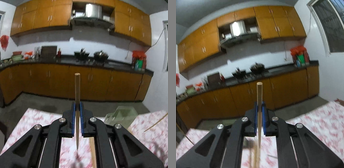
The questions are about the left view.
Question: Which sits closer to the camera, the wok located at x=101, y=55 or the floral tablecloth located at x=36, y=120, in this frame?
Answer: The nearer one is the floral tablecloth.

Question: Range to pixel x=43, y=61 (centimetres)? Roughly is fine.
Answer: Roughly 136 cm from the viewpoint.

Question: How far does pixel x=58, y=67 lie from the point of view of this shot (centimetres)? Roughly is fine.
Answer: I'd estimate 135 cm.

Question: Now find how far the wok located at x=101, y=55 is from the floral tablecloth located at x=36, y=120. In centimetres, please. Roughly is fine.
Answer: 147 cm

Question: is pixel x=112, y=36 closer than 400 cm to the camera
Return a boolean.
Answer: True

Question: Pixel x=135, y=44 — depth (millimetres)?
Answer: It's about 1714 mm away.

